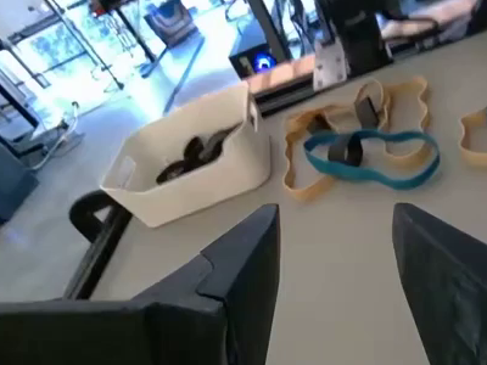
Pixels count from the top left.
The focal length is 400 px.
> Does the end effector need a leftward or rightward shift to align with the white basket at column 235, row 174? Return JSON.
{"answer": "left"}
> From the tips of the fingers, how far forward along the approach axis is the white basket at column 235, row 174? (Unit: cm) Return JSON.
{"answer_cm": 31.7}
